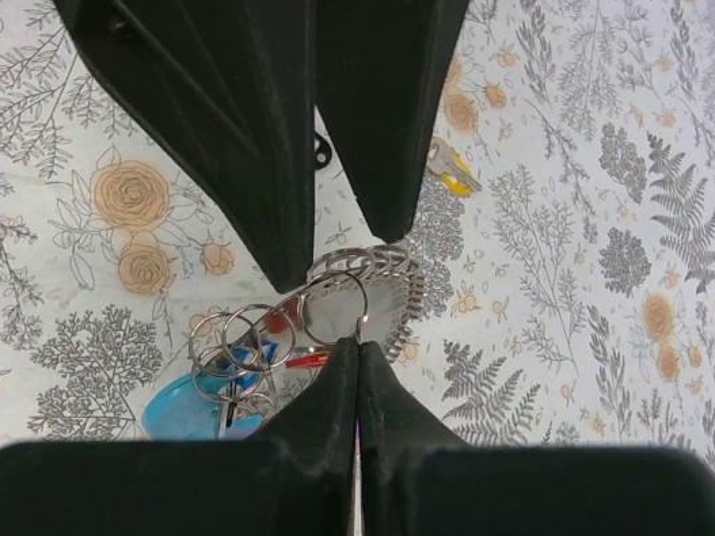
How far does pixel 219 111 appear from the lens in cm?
11.7

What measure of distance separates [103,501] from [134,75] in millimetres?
118

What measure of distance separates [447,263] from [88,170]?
0.228 m

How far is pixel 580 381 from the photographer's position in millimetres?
406

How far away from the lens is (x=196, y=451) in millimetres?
34

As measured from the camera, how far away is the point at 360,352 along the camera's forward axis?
13.1cm

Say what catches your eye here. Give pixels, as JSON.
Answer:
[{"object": "blue tag", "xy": [187, 409]}, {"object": "coiled wire spiral", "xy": [392, 280]}]

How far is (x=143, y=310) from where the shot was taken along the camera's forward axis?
283mm

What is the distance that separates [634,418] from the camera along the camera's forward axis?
0.425 meters

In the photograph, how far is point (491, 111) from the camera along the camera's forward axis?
0.408m

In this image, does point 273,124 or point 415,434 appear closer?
point 415,434

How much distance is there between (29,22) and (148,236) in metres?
0.127

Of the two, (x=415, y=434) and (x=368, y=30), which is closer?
(x=415, y=434)

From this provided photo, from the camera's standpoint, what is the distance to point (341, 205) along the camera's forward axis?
34.2 cm

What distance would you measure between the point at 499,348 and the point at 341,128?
26.4 centimetres

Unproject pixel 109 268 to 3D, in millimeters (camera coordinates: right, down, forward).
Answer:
(-131, 0, 279)

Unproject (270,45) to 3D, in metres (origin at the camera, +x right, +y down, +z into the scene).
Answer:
(-0.016, -0.041, 0.098)

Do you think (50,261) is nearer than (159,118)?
No
